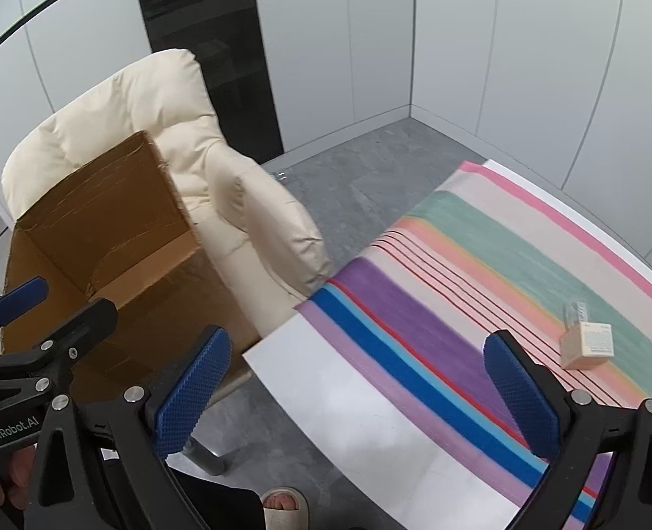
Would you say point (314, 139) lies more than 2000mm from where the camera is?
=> nope
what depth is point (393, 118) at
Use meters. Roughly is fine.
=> approx. 1.45m
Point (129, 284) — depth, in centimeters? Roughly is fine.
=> approx. 47cm
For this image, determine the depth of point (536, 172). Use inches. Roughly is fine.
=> approx. 40in
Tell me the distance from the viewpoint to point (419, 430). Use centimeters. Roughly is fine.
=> approx. 27cm
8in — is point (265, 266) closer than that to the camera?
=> nope
